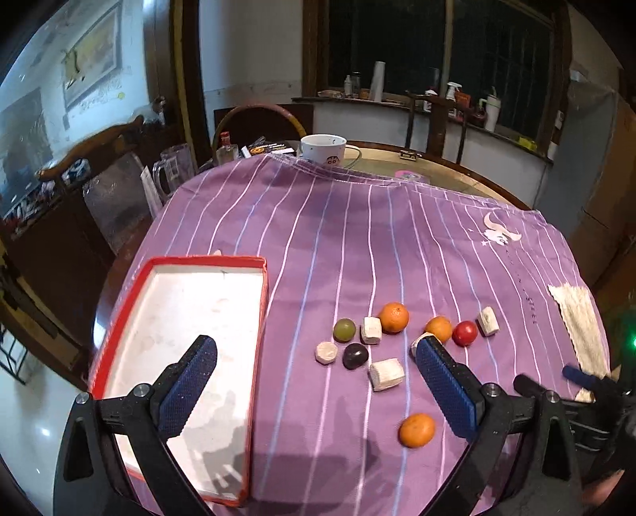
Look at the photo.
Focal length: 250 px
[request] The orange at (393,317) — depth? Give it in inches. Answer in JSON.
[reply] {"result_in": 10.5}
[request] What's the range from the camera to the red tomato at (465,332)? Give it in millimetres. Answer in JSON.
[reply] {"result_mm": 251}
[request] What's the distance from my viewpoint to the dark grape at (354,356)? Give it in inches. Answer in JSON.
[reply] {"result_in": 9.5}
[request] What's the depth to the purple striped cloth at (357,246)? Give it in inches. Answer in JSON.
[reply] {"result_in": 15.2}
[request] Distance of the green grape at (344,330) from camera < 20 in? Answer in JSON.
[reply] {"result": true}
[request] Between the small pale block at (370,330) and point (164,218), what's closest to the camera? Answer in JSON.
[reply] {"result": "small pale block at (370,330)"}
